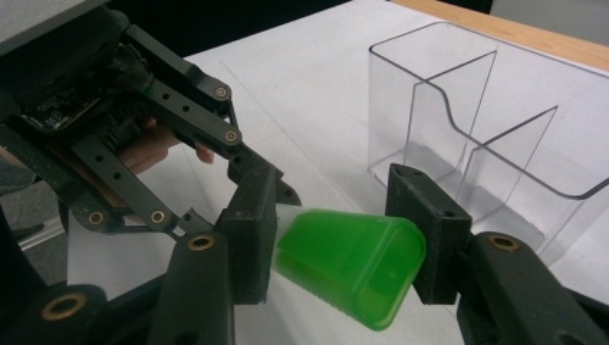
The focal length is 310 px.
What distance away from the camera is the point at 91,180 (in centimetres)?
12.9

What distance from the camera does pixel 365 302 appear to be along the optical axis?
67 mm

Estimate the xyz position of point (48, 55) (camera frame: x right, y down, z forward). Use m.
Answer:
(-0.093, -0.042, 0.112)

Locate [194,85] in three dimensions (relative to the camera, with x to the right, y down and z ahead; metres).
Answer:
(-0.050, -0.039, 0.141)

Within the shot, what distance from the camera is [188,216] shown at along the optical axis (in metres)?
0.126

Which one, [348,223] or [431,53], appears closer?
[348,223]

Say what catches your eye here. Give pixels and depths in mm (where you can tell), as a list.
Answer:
- clear organizer (489, 122)
- bright green cap (351, 263): 72 mm

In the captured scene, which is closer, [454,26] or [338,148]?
[454,26]

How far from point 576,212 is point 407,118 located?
0.290 ft

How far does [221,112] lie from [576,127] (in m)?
0.176

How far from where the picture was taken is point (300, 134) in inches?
11.90

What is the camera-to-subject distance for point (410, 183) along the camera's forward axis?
87 millimetres

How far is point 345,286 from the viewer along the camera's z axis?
69 millimetres

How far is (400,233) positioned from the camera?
2.83 inches

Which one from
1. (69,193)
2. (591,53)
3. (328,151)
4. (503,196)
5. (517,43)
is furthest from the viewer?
(517,43)

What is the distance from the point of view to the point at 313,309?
0.181 m

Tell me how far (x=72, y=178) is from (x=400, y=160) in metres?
0.175

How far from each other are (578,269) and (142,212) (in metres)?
0.230
